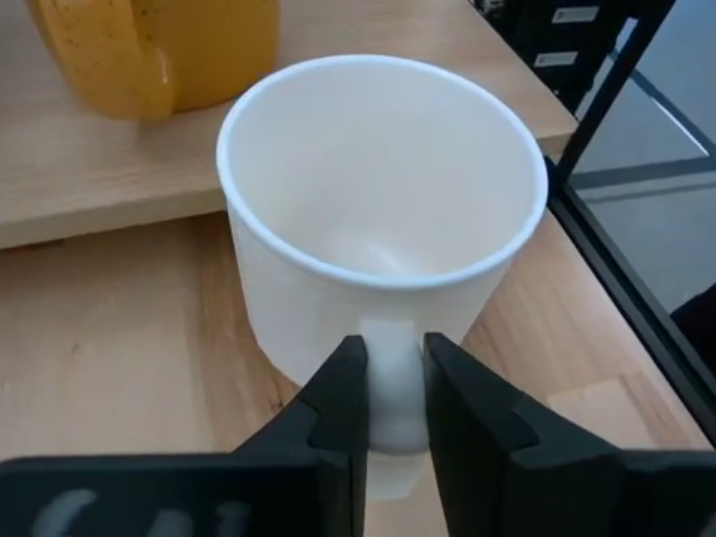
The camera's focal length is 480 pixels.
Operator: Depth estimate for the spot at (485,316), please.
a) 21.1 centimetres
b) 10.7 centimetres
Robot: a) 21.1 centimetres
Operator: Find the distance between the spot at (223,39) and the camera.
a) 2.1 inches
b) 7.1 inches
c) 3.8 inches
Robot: b) 7.1 inches
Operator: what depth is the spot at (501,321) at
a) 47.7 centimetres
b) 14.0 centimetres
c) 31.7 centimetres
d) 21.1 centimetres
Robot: d) 21.1 centimetres
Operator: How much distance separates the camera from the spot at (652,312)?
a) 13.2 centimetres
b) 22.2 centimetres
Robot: b) 22.2 centimetres
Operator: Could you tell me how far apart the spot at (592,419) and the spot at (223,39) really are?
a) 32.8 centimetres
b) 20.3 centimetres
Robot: b) 20.3 centimetres
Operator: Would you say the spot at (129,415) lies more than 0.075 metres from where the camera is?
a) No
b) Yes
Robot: b) Yes
